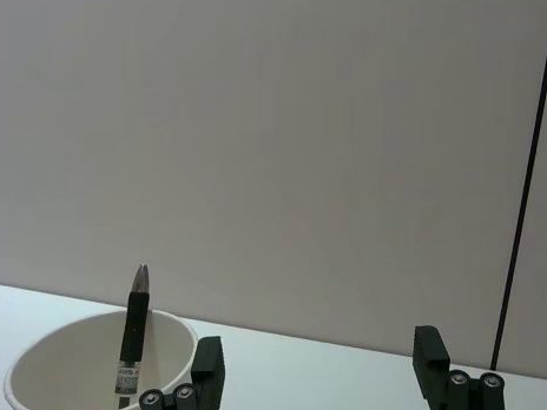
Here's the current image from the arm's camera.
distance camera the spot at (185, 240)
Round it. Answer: 44 cm
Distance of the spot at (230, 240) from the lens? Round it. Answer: 42 cm
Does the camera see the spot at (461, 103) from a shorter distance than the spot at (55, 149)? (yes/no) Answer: Yes
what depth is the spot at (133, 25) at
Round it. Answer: 38 cm
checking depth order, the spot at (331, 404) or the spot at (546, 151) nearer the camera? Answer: The spot at (546, 151)
